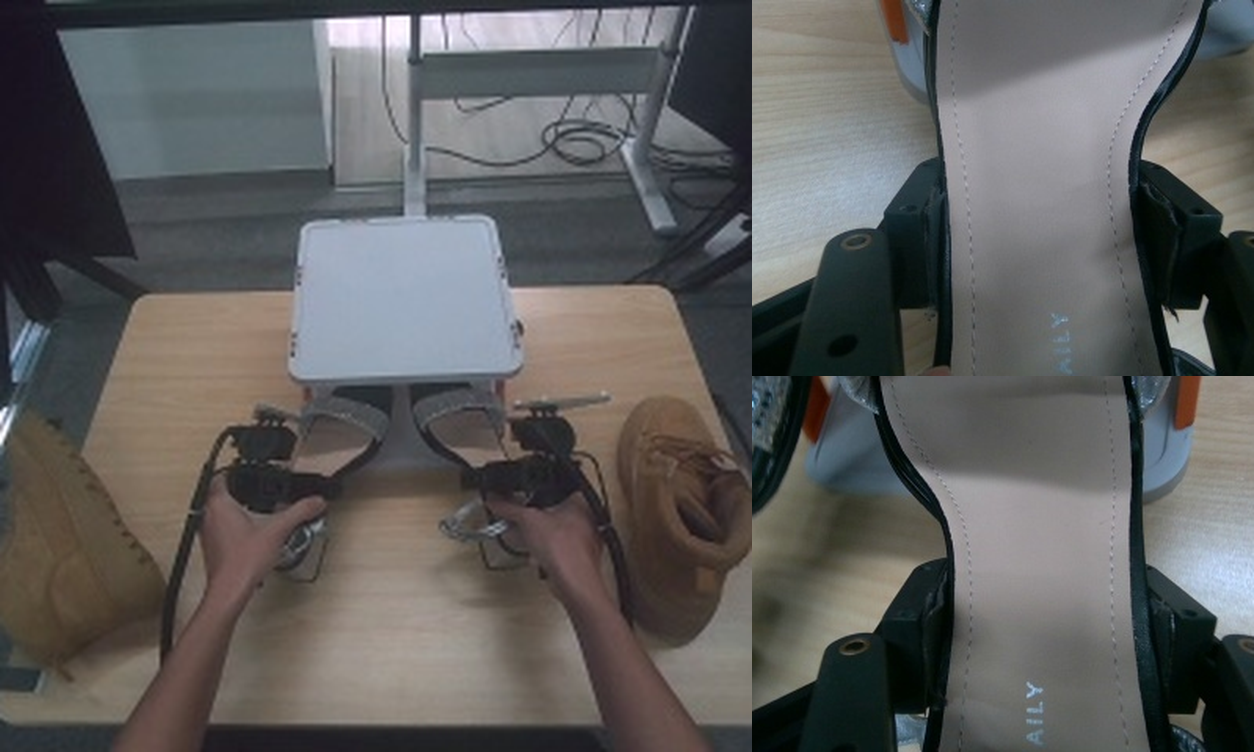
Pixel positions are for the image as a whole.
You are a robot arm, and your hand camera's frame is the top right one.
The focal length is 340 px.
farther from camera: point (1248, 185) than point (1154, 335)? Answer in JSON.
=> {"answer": true}
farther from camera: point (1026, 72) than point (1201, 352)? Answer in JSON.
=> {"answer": false}
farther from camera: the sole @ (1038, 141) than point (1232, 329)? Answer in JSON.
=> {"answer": true}
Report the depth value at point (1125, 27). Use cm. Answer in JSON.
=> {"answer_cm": 8.3}
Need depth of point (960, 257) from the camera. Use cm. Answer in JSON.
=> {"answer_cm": 8.4}
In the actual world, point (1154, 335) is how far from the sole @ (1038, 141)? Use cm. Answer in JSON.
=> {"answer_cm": 5.4}
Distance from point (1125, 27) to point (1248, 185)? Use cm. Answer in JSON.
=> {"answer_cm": 16.8}
